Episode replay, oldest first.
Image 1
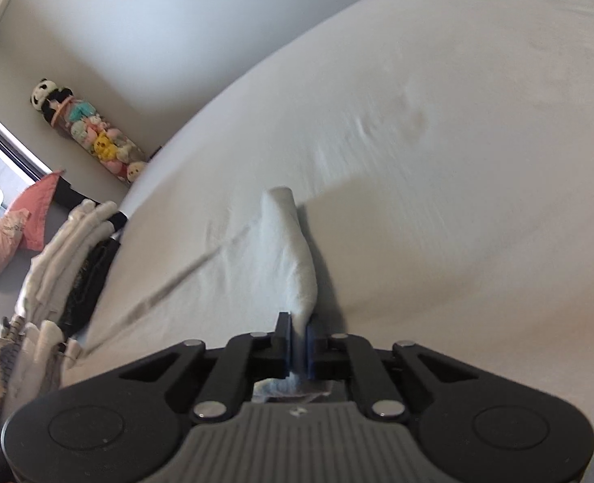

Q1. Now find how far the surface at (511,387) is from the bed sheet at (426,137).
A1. 21 centimeters

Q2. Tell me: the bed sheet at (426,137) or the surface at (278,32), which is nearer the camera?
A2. the bed sheet at (426,137)

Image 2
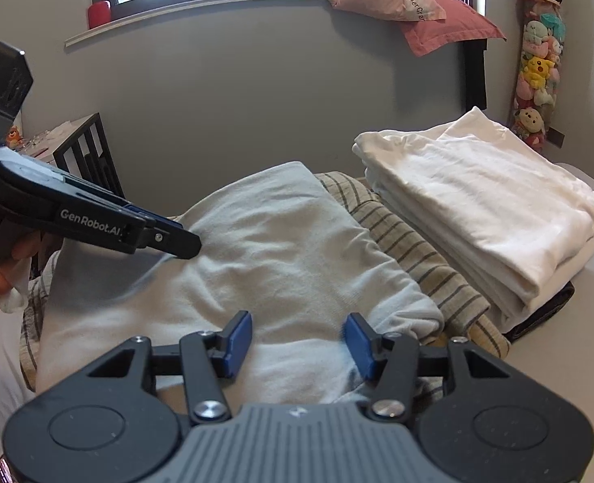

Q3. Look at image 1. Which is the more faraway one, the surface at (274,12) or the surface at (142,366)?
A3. the surface at (274,12)

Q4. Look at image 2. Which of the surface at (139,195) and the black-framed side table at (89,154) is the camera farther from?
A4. the surface at (139,195)

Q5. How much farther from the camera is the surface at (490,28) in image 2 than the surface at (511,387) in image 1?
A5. 78 centimeters

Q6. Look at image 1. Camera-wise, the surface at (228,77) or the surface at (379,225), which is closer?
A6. the surface at (379,225)

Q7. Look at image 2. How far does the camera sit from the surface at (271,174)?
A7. 22 centimeters

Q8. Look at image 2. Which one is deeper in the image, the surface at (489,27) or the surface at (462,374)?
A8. the surface at (489,27)

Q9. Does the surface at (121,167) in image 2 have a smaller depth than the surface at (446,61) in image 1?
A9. no

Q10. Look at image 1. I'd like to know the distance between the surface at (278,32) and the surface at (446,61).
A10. 155 centimeters

